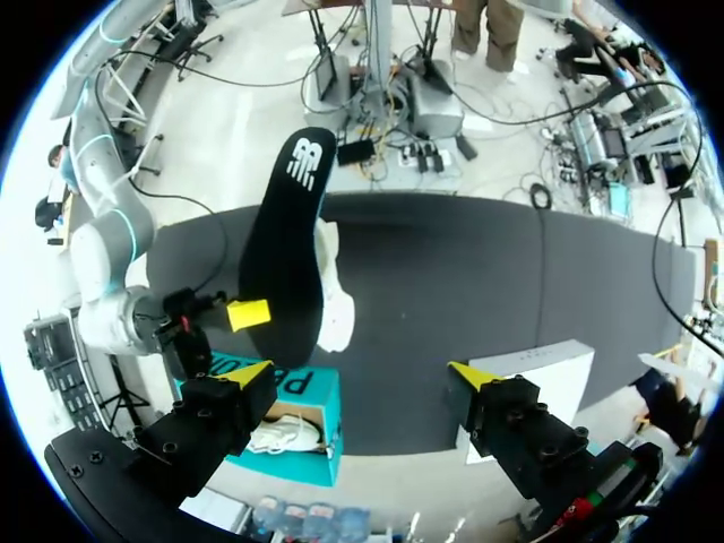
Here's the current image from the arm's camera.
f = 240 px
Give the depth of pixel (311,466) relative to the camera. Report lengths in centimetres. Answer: 48.1 centimetres.
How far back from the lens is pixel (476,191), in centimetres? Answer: 119.6 centimetres.
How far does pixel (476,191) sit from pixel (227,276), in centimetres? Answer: 128.8 centimetres.
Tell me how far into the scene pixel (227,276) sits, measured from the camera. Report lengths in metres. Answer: 0.548 metres.
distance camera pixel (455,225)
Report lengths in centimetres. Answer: 50.0 centimetres.
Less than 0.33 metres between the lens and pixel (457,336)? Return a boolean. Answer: False
